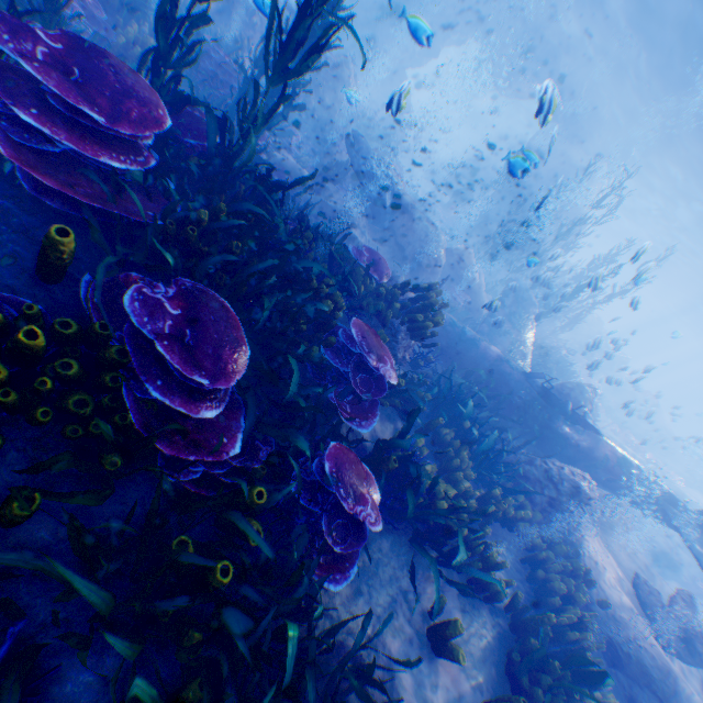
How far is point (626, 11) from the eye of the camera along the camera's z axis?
52.0 ft

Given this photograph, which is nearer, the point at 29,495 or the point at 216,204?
the point at 29,495

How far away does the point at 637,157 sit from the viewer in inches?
1005

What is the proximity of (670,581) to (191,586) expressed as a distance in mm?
21462

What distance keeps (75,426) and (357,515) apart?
8.60 ft

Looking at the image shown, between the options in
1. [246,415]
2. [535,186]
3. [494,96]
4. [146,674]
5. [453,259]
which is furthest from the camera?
[494,96]

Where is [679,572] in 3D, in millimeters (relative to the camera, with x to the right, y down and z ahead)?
(15071, 10173, 16156)

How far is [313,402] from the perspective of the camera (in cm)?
467

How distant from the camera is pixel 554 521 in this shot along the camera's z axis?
307 inches

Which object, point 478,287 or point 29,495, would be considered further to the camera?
point 478,287

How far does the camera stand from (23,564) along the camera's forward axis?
6.89ft

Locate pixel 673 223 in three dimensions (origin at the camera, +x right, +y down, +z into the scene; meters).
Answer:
(26.50, -10.52, 28.89)

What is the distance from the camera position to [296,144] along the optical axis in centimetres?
1327

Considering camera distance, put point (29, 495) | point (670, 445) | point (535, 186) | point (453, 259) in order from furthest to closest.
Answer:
point (670, 445) → point (535, 186) → point (453, 259) → point (29, 495)

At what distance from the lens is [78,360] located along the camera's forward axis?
9.33ft

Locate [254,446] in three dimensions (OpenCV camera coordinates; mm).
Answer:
(-998, 975, 3607)

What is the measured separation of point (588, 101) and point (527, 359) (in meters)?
22.0

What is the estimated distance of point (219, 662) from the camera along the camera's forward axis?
2721 mm

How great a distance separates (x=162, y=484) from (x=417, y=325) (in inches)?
195

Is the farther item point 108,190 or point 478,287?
point 478,287

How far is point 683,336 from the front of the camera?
61219mm

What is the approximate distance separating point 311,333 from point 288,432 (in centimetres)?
192

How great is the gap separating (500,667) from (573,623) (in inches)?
67.9
